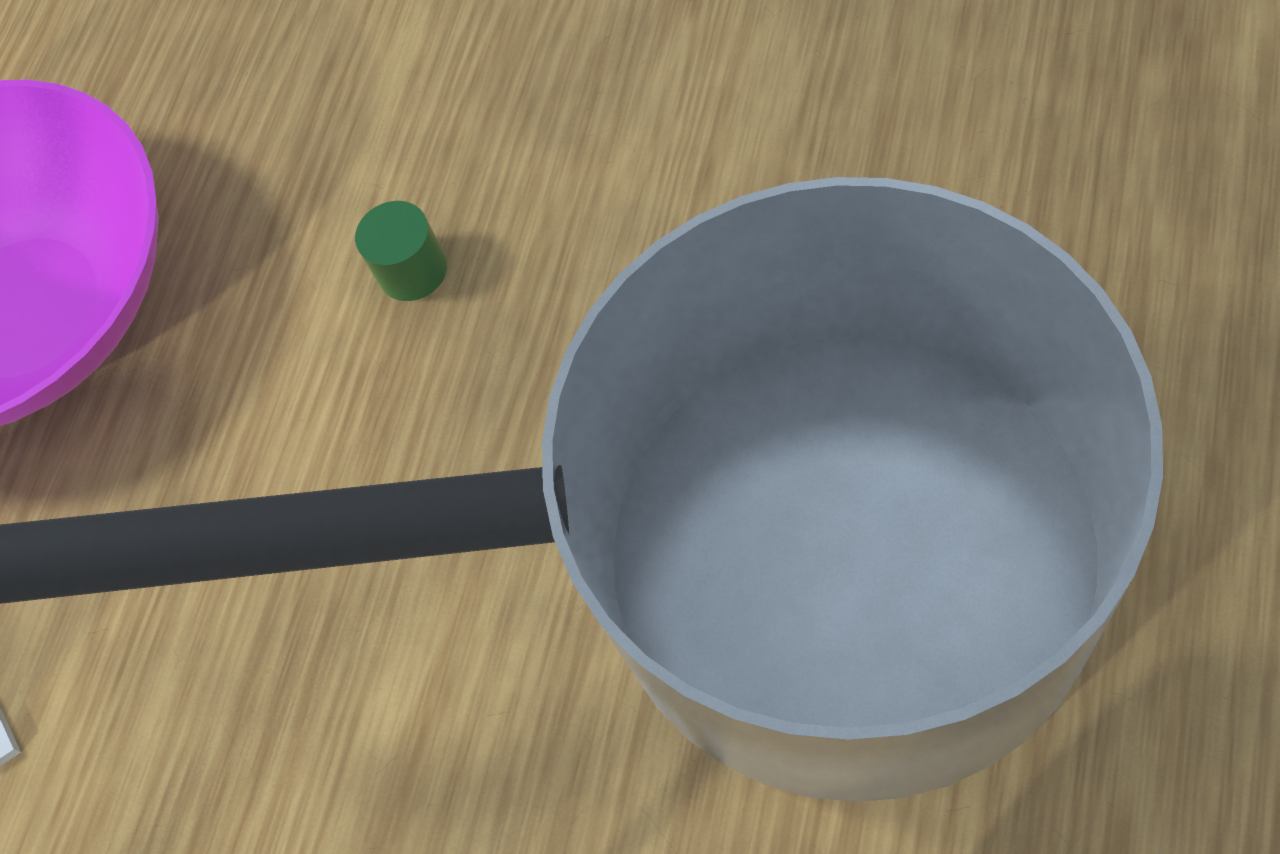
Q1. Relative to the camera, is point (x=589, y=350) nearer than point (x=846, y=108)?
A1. yes

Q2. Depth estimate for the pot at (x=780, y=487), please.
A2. Roughly 0.503 metres.

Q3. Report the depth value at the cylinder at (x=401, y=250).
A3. Approximately 0.540 metres.

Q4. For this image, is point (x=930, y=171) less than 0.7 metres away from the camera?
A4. yes

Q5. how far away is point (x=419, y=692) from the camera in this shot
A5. I'd estimate 0.495 metres.

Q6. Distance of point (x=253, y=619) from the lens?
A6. About 0.516 metres from the camera.

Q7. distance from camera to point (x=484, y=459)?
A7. Approximately 0.529 metres.

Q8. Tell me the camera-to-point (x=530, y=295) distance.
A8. Roughly 0.555 metres from the viewpoint.

